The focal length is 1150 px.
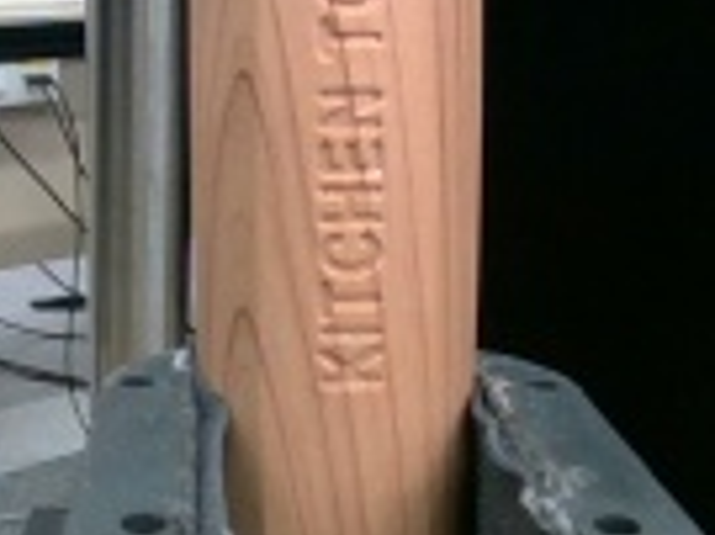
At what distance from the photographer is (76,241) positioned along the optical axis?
1.88 metres

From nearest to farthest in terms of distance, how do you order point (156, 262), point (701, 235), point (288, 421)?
point (288, 421), point (156, 262), point (701, 235)

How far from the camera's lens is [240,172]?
3.74 inches

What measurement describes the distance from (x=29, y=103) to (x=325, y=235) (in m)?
1.72

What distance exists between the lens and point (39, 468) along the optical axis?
190.8 centimetres

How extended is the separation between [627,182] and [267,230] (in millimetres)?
1198

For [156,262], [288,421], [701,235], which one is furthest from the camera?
[701,235]

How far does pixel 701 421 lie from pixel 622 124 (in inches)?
12.58

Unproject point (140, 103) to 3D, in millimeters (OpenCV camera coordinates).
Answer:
(-37, -28, 195)

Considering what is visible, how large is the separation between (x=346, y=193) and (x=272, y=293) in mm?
10

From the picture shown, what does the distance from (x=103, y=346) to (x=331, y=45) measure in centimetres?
12.9

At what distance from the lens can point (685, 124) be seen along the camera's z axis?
3.931 ft

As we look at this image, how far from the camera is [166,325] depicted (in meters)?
0.21

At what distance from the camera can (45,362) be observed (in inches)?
89.32

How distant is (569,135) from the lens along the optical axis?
1.30m

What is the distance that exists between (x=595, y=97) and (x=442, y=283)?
3.975ft

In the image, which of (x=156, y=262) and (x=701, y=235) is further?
(x=701, y=235)

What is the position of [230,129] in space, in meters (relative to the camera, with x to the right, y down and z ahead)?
(-0.011, -0.011, 0.095)

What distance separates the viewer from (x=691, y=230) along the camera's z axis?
120.7 centimetres

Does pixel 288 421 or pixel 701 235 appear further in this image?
pixel 701 235

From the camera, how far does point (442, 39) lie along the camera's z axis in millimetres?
96

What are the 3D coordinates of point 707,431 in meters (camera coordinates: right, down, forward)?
(0.358, 0.172, 1.220)
